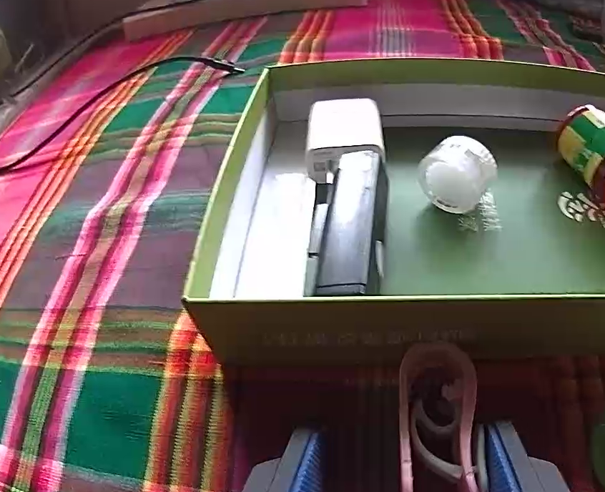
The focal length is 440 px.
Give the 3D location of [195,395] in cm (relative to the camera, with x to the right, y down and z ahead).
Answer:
(-3.7, 4.7, 13.6)

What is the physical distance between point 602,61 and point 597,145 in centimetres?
20.6

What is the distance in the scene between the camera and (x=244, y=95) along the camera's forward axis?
0.877ft

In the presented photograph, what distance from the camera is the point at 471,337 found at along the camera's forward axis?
114 millimetres

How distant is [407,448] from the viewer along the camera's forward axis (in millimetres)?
105

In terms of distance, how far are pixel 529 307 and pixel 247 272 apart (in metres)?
0.101

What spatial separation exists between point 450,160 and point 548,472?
11.6 cm

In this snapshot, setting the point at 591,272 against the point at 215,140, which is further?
the point at 215,140

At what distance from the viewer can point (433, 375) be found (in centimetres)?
11.8

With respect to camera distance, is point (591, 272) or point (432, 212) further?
point (432, 212)

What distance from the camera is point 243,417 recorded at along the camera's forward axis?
0.129 metres

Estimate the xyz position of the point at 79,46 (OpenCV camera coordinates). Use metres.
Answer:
(-0.278, -0.242, 0.444)

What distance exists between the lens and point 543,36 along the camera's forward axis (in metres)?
0.319

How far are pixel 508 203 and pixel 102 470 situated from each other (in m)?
0.187

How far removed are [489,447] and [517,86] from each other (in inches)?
7.16

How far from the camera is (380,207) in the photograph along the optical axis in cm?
15.2

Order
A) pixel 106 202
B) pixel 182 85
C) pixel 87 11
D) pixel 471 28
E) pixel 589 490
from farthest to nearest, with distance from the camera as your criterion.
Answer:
pixel 87 11, pixel 471 28, pixel 182 85, pixel 106 202, pixel 589 490

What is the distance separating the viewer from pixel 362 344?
12.0 centimetres

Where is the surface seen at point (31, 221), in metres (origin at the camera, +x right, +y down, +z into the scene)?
(-0.161, -0.020, 0.224)

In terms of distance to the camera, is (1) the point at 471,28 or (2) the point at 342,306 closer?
(2) the point at 342,306

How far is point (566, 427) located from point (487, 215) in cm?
9.1

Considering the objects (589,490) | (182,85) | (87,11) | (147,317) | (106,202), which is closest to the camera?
(589,490)

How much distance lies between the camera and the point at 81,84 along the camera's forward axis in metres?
0.357
